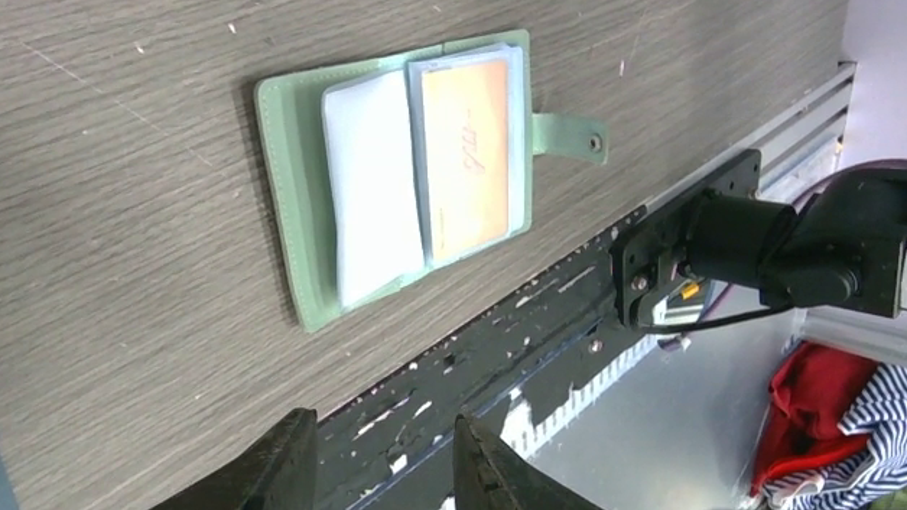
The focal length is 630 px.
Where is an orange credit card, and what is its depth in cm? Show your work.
Position in the image: (462, 90)
Edges: (464, 66), (466, 250)
Span in the image = √((466 − 464)² + (250 − 66)²) = 184 px
True span ≈ 8.6 cm
Distance = focal length × true span / span in the image = 630 × 8.6 / 184 = 29.4 cm
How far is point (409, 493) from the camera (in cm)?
36.1
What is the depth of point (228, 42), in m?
0.22
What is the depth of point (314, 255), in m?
0.26
